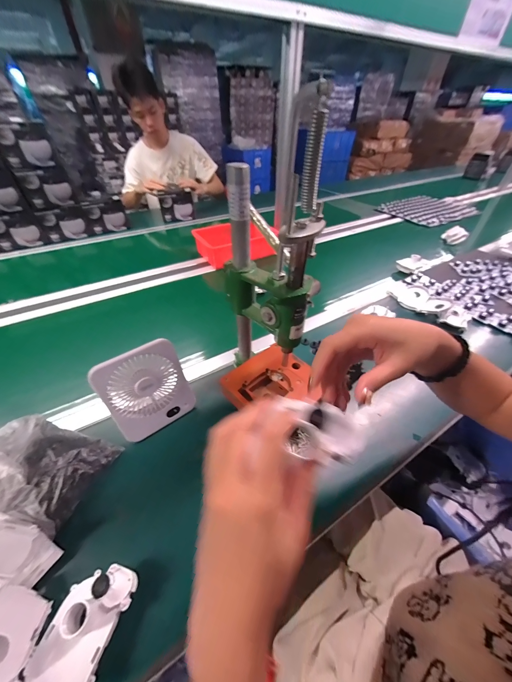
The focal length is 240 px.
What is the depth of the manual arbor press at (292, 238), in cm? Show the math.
Endpoints: (302, 87), (273, 396)
Real size: about 45.2 cm
Size in the image = sqrt((302 - 273)^2 + (396 - 87)^2) = 310 px
Depth = focal length * real size / size in the image = 240 * 45.2 / 310 = 35.0 cm
